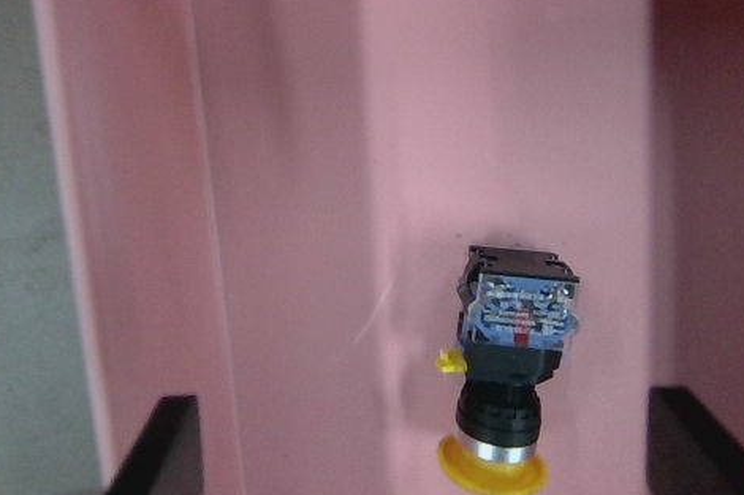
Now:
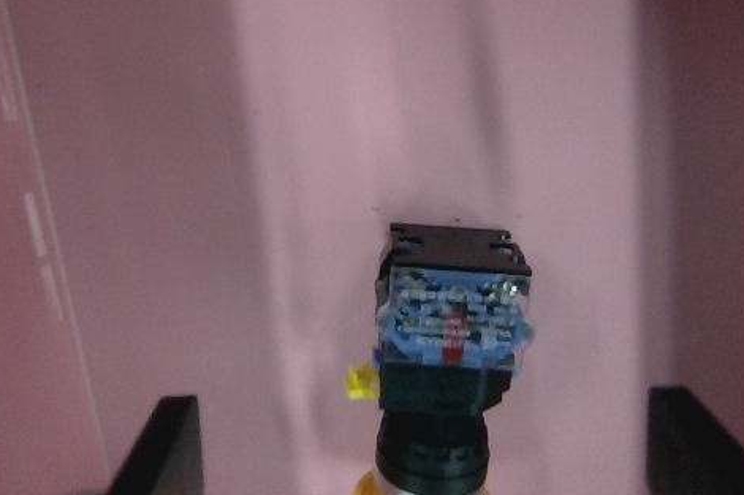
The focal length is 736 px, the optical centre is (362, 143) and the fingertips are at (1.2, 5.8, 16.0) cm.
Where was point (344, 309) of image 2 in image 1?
[431, 312]
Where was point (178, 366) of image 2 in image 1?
[301, 358]
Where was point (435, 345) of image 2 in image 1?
[509, 331]
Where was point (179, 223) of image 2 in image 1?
[312, 246]
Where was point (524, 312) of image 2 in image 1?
[572, 309]
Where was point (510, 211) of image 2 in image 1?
[557, 239]
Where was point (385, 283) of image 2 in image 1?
[469, 288]
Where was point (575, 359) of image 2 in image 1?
[602, 351]
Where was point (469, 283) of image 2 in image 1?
[534, 287]
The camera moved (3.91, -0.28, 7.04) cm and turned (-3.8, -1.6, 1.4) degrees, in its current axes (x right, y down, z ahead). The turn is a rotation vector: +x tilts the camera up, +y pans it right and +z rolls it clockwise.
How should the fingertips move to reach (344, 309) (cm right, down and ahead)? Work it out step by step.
Match in image 1: (431, 312)
Lens distortion: small
With the camera's turn undone = (431, 312) rotated by (3.8, 1.6, -1.4) degrees = (454, 260)
Disparity in x = 454 − 344 = 110 px
Pixels from centre = 454 − 362 = 92 px
Depth = (focal length × move right − pixels from centre × move ahead) ÷ disparity = (736 × 3.91 − 92 × 7.04) ÷ 110 = (2877.76 − 647.68) ÷ 110 = 2230.08 ÷ 110 = 20.3 cm
Right of the camera = (x − centre x) × depth ÷ focal length = (344 − 362) × 20.3 ÷ 736 = -0.5 cm
Down from the camera = (y − centre y) × depth ÷ focal length = (309 − 143) × 20.3 ÷ 736 = 4.6 cm
Offset = (right, down, depth) − fingertips = (-0.5, 4.6, 20.3) − (1.2, 5.8, 16.0) = (-1.7, -1.2, 4.3) cm
If I closed now, would that point be between the fingertips? no
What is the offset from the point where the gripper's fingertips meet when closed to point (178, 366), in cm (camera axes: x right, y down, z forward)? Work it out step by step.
Match in image 1: (301, 358)
Lens distortion: small
With the camera's turn undone = (301, 358) rotated by (3.8, 1.6, -1.4) degrees = (327, 307)
Disparity in x = 327 − 178 = 149 px
Pixels from centre = 327 − 362 = -35 px
Depth = (focal length × move right − pixels from centre × move ahead) ÷ disparity = (736 × 3.91 − (-35) × 7.04) ÷ 149 = (2877.76 − (-246.4)) ÷ 149 = 3124.16 ÷ 149 = 21.0 cm
Right of the camera = (x − centre x) × depth ÷ focal length = (178 − 362) × 21.0 ÷ 736 = -5.2 cm
Down from the camera = (y − centre y) × depth ÷ focal length = (366 − 143) × 21.0 ÷ 736 = 6.4 cm
Offset = (right, down, depth) − fingertips = (-5.2, 6.4, 21.0) − (1.2, 5.8, 16.0) = (-6.4, 0.6, 5.0) cm
If I closed now, would that point be between the fingertips? no
